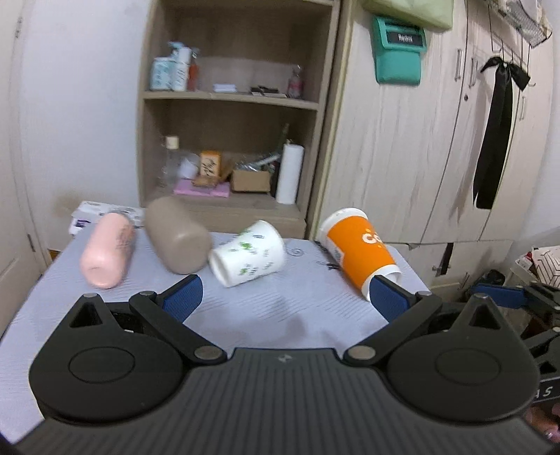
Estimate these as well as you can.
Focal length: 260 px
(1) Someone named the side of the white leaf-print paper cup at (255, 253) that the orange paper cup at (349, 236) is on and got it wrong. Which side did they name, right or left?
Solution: left
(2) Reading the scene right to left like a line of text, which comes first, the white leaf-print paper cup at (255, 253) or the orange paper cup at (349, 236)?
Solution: the orange paper cup
